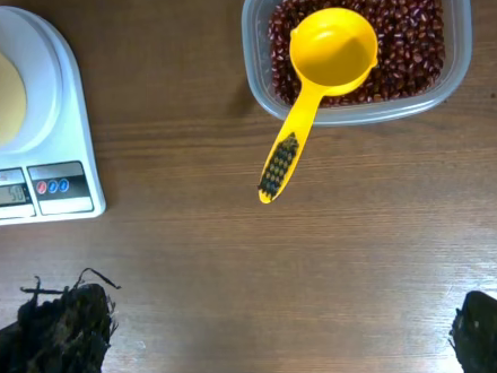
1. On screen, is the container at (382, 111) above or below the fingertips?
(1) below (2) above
2
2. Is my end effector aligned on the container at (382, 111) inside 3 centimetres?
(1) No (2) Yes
1
